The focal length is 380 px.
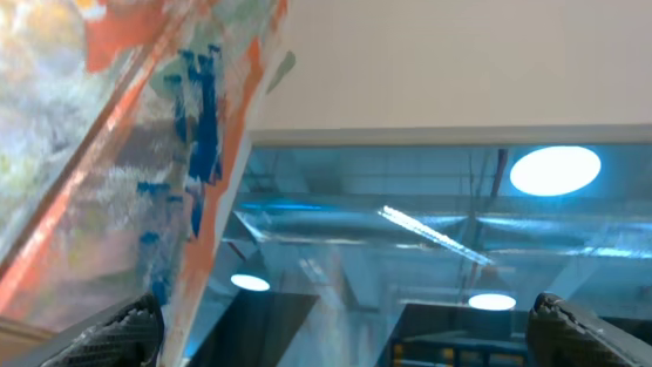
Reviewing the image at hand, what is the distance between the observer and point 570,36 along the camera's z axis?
1.072 m

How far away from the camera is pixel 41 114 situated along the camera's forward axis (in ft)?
1.904

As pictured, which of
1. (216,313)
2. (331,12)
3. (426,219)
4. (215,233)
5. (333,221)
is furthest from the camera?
(333,221)

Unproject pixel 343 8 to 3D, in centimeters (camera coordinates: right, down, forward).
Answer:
(6.0, -61.0, 131.7)

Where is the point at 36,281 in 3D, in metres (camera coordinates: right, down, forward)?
(-0.428, 0.146, 0.580)

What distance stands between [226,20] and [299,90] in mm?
298

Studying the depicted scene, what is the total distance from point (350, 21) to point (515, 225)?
6.566 feet

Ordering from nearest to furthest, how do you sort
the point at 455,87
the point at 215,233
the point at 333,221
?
1. the point at 215,233
2. the point at 455,87
3. the point at 333,221

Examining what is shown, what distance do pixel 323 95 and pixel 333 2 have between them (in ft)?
1.284

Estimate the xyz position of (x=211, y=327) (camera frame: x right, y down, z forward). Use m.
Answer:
(-0.273, 0.346, 0.927)

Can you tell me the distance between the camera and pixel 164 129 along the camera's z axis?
2.742ft

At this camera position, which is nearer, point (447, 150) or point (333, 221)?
point (447, 150)

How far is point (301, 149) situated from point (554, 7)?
0.891 m

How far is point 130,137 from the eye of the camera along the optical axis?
74.5 centimetres

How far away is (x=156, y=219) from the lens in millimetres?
818

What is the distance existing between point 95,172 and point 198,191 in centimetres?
29.5

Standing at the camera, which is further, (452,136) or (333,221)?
(333,221)

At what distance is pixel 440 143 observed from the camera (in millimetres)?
1077

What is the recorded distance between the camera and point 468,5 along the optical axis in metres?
1.198

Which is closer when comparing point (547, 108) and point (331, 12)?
point (547, 108)

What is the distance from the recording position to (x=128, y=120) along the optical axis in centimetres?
74.0

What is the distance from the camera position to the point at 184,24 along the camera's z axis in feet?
2.890

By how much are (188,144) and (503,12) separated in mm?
1019
